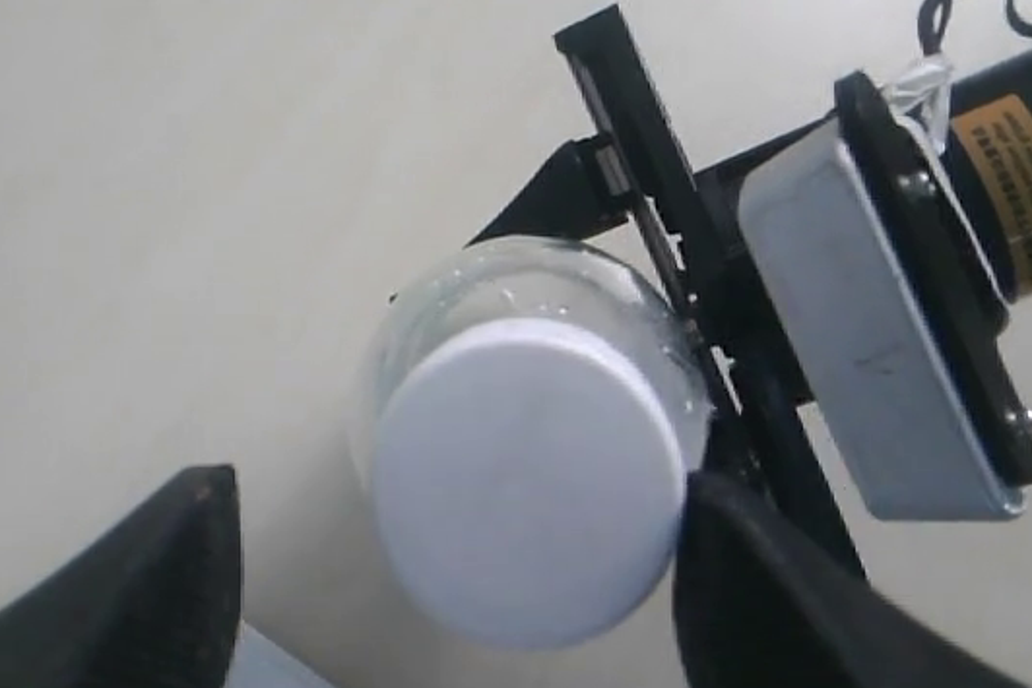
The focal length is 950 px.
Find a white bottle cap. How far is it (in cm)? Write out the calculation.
Location: (528, 469)
Edge pixels: (529, 318), (529, 648)
Size in pixels = 648 - 318 = 330 px
Real size ≈ 4.0 cm
Distance from the camera = focal length · real size / size in pixels = 950 · 4.0 / 330 = 11.5 cm
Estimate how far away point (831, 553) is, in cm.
23.9
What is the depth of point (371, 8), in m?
0.38
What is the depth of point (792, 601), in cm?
8.7
